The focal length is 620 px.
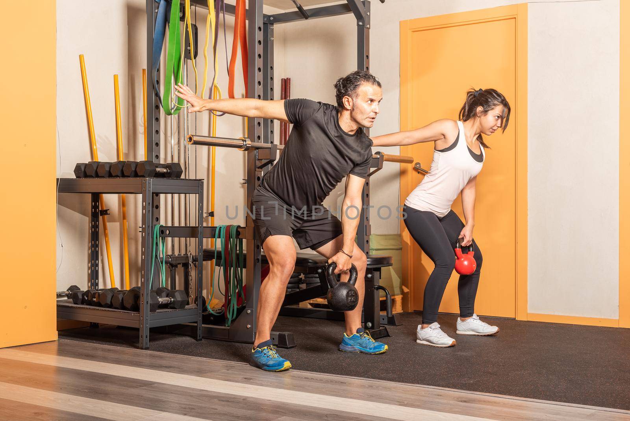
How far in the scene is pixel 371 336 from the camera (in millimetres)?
3520

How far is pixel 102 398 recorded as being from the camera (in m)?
2.19

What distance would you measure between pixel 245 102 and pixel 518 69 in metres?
2.35

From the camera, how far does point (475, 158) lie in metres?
3.57

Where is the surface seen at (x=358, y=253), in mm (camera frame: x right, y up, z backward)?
(216, -214, -3096)

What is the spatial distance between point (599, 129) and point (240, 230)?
2419 millimetres

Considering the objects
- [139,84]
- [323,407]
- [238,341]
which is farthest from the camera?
[139,84]

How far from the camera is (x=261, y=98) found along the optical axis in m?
3.45

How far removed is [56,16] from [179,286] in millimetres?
1936

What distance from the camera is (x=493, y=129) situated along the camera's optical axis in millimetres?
3578

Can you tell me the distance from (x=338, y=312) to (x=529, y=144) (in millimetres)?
1732

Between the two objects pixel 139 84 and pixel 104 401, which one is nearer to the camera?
pixel 104 401

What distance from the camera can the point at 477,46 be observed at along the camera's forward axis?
4.46 m

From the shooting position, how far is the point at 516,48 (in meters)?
4.30

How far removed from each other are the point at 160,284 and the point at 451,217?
180cm

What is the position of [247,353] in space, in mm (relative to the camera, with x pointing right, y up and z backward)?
(-334, -707, -3086)

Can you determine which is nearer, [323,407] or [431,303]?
[323,407]

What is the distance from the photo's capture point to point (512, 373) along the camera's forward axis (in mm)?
2691

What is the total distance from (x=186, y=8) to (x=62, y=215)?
1.43m

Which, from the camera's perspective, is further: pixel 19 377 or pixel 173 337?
pixel 173 337

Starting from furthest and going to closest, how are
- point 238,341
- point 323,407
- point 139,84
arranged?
point 139,84
point 238,341
point 323,407

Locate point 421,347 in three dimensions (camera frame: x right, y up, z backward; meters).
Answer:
(0.57, -0.73, -3.31)

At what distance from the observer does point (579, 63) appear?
13.4 ft
